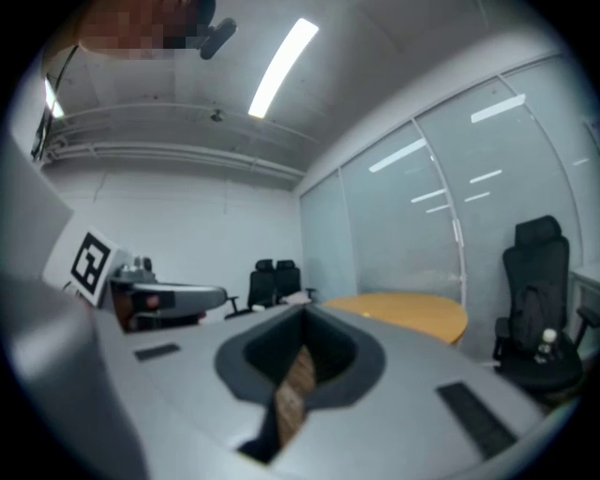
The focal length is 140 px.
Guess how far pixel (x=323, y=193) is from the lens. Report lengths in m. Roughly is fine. 2.2 m
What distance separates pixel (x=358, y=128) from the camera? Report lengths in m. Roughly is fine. 1.6 m
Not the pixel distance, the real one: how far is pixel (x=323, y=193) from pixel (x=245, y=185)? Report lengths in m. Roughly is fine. 1.5 m
